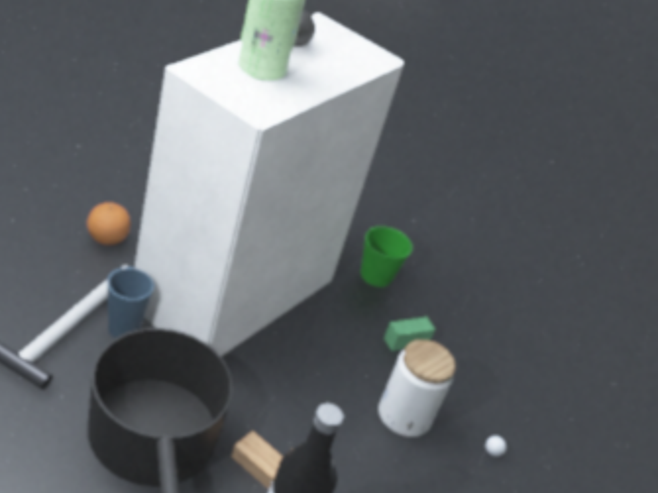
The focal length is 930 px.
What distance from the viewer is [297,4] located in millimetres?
1242

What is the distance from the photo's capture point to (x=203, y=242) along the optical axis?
1.378 m

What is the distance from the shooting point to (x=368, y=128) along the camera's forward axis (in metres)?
1.486

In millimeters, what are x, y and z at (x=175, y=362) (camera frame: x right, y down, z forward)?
(-237, 178, 1428)

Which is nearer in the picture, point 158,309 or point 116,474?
point 116,474

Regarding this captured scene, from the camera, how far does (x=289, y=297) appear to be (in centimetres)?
162.7

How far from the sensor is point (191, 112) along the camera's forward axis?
1.281 metres

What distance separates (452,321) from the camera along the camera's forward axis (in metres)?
1.741

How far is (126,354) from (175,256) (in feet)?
0.549

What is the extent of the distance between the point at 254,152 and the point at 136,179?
2.137 feet

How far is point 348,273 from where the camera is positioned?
69.65 inches

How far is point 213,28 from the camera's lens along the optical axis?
2.382 m

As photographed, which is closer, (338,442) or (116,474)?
(116,474)

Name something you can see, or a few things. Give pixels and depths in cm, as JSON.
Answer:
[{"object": "jar", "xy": [272, 22], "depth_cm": 124.5}, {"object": "cup", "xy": [128, 309], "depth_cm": 144.6}, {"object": "block", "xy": [258, 458], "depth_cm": 136.5}]

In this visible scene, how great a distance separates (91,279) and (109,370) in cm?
26.0

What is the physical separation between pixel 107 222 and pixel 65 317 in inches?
8.35

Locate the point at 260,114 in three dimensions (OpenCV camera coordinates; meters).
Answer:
(-0.093, -0.178, 1.242)
